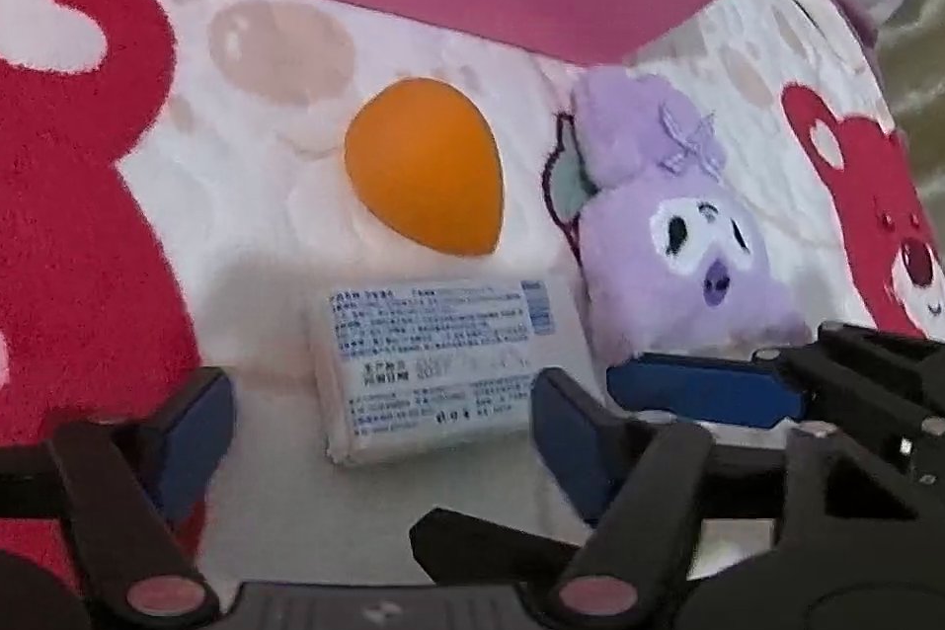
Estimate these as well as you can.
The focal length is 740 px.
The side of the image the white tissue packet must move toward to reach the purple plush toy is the right.
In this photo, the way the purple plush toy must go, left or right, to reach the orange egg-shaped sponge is left.
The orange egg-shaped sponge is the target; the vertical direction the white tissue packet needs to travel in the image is up.
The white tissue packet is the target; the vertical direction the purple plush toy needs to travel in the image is down.
